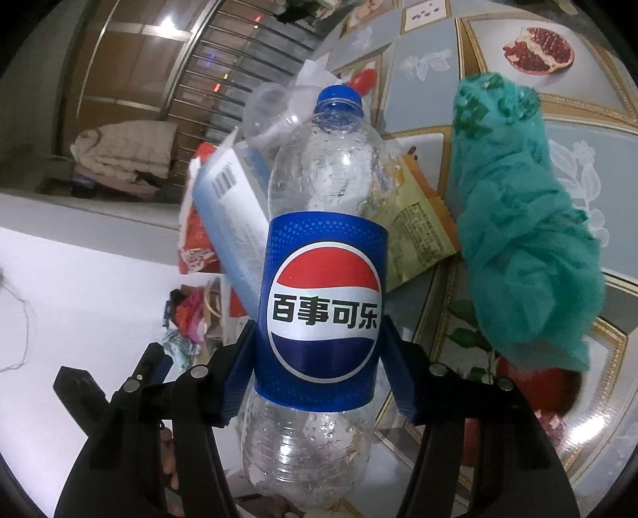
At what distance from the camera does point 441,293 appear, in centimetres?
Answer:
11.9 centimetres.
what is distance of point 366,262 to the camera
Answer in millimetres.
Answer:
98 millimetres.
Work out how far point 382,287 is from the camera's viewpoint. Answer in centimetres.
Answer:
10.5 centimetres.
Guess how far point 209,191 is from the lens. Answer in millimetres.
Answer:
173 millimetres.
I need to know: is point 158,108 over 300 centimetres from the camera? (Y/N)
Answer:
N.
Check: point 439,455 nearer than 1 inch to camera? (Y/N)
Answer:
N.
